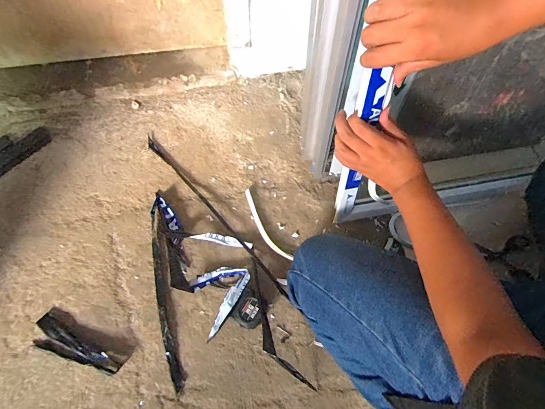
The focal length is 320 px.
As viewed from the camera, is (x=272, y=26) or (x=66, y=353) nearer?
(x=66, y=353)

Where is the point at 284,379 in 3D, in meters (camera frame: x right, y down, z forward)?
(0.024, 0.337, 0.618)

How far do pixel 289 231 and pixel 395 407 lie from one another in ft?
1.215

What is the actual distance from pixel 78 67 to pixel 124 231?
1.403 feet

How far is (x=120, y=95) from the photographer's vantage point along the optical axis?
2.648 feet

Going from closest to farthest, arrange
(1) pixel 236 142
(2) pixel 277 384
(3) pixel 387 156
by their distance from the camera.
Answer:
(3) pixel 387 156 → (2) pixel 277 384 → (1) pixel 236 142

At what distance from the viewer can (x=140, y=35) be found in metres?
0.764

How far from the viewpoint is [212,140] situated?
2.590 ft

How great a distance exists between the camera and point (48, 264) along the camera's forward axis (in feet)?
2.246

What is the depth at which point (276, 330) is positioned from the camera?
0.647m

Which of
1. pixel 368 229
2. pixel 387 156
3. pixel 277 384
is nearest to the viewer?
pixel 387 156

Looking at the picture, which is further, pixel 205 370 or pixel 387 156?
pixel 205 370

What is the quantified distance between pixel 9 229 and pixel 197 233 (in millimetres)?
415

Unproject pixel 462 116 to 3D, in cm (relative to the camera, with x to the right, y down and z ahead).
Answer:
(37.6, -17.4, 63.4)

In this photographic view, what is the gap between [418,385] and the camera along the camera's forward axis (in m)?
0.405

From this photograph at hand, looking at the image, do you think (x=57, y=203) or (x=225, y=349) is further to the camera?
(x=57, y=203)

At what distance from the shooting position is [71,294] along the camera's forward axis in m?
0.666

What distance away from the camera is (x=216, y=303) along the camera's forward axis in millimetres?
667

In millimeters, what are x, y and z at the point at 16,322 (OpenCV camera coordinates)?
(-515, 236, 644)

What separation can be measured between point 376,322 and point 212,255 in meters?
0.374

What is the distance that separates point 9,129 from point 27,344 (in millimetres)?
504

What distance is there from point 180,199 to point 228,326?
0.974ft

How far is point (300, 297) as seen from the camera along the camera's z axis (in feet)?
1.829
